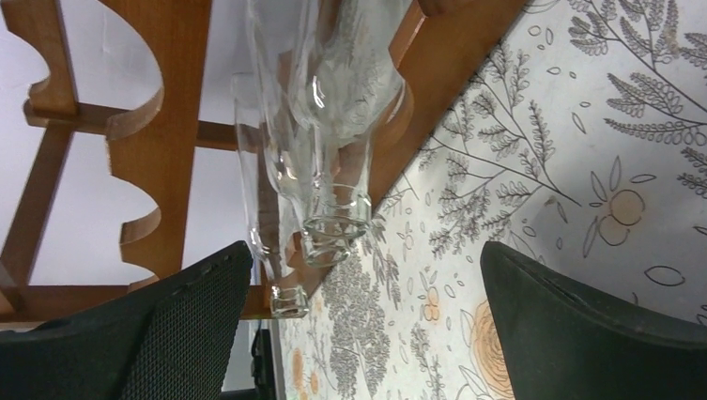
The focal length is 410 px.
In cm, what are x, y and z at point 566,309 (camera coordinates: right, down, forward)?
(4.6, 2.3, 8.5)

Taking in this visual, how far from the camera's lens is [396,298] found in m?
0.238

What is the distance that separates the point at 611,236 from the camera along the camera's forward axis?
11.9 cm

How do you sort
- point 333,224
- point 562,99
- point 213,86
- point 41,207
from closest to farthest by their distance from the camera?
point 562,99
point 333,224
point 41,207
point 213,86

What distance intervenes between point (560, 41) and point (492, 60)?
1.44 inches

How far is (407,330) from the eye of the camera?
0.733 ft

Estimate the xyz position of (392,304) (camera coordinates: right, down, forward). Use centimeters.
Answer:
(2.4, 6.3, 24.2)

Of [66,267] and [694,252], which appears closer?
[694,252]

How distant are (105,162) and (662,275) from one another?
620 mm

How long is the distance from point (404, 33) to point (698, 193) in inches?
4.61

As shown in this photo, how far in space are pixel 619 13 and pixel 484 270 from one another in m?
0.094

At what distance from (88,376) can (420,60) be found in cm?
15.6

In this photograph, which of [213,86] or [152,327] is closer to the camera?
[152,327]

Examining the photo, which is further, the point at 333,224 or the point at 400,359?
the point at 400,359

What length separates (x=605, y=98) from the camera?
0.125 m

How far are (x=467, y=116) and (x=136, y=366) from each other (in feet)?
0.533

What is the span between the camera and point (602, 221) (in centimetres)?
12.3

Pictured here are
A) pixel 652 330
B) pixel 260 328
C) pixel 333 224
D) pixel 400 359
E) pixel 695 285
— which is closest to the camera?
pixel 652 330

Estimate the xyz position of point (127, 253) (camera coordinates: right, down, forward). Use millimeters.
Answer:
(-147, 35, 269)

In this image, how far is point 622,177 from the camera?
0.118 metres

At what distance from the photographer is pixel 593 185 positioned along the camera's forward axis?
0.126 m

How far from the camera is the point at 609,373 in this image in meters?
0.069

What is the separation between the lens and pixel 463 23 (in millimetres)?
161
